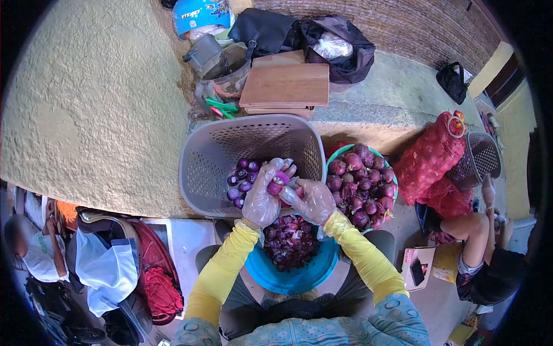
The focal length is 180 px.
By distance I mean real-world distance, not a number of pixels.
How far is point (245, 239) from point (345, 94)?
63.1 centimetres

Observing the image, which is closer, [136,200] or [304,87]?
[136,200]

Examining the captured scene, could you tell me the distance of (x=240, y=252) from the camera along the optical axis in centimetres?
35.4

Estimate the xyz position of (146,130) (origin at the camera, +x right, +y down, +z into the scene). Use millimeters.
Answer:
(-347, -120, 402)

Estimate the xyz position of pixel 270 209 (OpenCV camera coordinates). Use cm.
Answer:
(0.0, 7.8, 38.1)

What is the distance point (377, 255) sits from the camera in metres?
0.303

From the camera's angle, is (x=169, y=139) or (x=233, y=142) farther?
(x=233, y=142)

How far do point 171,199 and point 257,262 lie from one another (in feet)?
1.508

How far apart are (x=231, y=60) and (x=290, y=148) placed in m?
0.441

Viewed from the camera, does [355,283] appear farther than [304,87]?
No

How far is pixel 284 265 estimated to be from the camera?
77.3 centimetres

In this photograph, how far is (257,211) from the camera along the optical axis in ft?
1.182

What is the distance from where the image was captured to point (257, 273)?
0.669 metres

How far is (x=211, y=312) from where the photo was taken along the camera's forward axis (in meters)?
0.261

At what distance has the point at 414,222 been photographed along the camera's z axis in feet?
2.481

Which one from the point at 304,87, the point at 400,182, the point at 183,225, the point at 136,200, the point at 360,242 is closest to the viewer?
the point at 360,242

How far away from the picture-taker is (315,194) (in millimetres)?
371

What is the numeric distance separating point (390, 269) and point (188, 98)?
0.862m

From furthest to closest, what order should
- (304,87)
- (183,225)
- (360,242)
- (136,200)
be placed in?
1. (183,225)
2. (304,87)
3. (136,200)
4. (360,242)

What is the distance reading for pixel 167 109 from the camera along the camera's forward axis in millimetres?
494

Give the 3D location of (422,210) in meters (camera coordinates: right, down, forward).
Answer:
(0.923, 0.224, 0.768)

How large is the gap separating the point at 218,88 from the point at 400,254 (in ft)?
3.831

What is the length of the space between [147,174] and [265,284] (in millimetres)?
600
